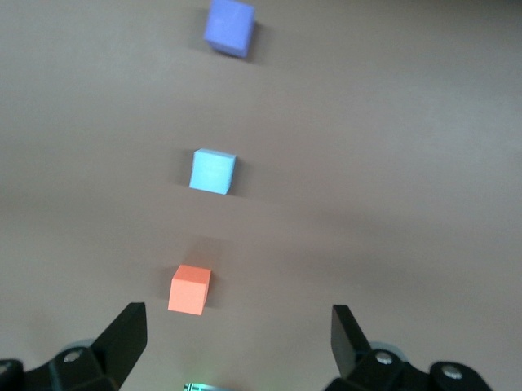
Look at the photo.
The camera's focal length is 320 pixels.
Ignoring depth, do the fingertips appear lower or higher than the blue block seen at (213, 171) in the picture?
Lower
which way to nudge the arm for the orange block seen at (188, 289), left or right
Left
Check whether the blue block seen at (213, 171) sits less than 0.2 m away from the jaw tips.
No
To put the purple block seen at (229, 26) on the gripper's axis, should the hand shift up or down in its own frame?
Up
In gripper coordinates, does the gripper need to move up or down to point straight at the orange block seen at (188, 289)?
Down
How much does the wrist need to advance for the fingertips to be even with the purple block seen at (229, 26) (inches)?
12.8 in
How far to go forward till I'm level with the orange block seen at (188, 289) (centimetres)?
37.9 cm
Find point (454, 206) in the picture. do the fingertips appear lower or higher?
Lower
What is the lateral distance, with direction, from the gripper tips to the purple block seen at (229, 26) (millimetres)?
Left: 35 mm
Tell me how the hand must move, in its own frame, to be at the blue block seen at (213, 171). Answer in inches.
Left: 2.6 in, then up: 2.4 in, then forward: 13.8 in
